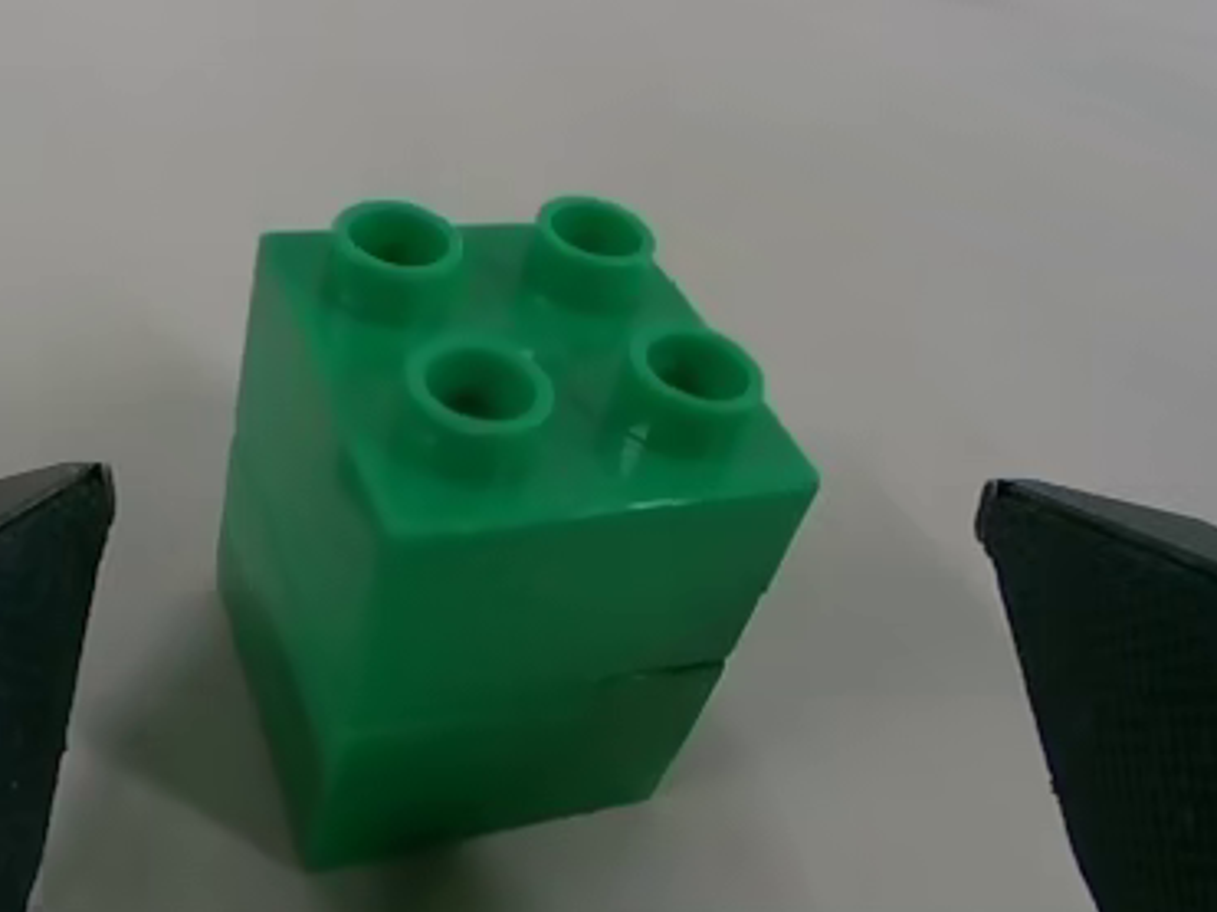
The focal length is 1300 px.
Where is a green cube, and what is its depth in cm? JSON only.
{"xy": [513, 536], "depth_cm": 8.2}
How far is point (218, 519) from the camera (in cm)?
12.5
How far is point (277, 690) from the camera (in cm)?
10.3
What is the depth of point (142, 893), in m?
0.098
